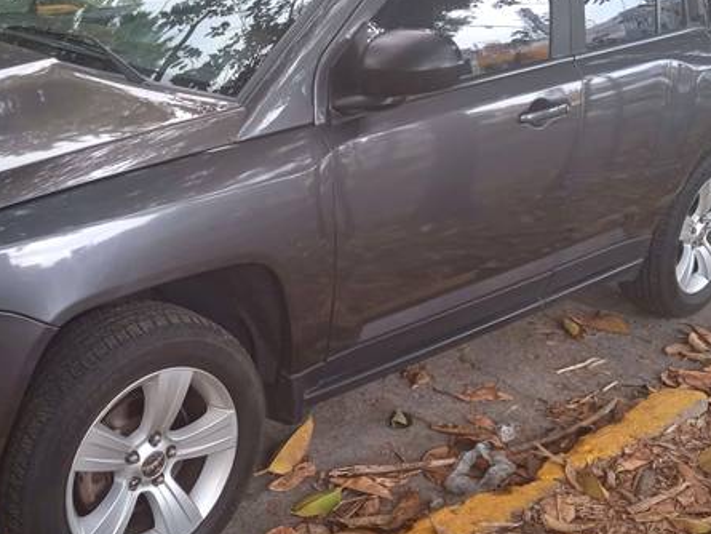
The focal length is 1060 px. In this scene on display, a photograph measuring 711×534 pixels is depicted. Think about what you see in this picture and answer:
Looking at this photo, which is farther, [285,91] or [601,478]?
[601,478]

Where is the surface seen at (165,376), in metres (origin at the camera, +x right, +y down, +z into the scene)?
(-0.46, 0.27, 2.55)

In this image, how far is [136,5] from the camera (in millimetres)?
3163

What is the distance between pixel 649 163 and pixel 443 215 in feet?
4.02

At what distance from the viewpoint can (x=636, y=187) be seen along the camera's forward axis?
4.05m

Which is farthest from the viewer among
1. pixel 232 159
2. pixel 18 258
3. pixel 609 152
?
pixel 609 152

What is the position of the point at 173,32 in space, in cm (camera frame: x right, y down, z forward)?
(-52, -67, 302)

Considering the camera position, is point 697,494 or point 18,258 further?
point 697,494

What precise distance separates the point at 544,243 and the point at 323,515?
1239mm

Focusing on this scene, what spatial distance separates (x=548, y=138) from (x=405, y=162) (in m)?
0.70

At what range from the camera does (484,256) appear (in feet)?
11.3

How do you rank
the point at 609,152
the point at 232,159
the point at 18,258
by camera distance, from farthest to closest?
the point at 609,152
the point at 232,159
the point at 18,258

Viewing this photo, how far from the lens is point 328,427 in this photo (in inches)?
143

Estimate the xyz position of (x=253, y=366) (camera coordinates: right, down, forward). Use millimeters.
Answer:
(-270, 263, 2775)

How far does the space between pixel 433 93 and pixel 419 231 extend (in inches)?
15.8

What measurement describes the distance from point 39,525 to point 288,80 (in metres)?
1.28

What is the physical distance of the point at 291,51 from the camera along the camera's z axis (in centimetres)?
282

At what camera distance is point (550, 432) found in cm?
373

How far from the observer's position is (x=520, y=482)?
3.37 metres

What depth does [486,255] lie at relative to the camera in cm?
346

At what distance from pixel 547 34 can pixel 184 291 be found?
1.57m

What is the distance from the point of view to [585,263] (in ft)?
13.2

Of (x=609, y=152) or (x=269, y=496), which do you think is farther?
(x=609, y=152)
